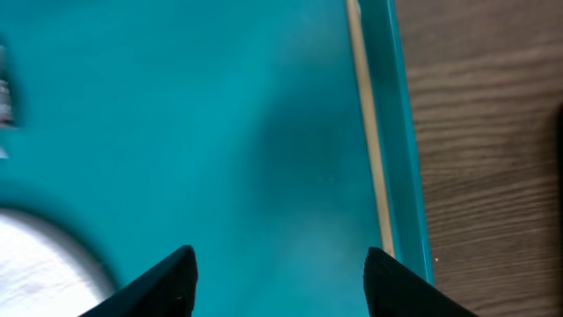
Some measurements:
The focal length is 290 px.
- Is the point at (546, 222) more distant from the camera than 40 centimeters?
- Nope.
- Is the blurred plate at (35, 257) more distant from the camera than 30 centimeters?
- Nope.
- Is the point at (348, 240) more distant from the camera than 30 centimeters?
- Nope.
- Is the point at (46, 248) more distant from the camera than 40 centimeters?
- Nope.
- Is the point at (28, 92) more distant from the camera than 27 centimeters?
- Nope.
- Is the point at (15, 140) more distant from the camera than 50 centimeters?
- Nope.
